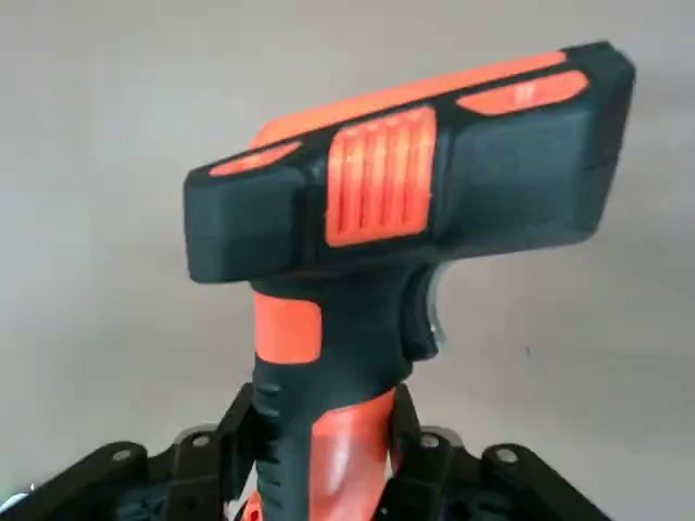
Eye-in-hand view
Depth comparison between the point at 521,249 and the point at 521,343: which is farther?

the point at 521,343

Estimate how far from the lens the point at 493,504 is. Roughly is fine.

4 inches

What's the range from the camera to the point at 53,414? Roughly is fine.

21 inches

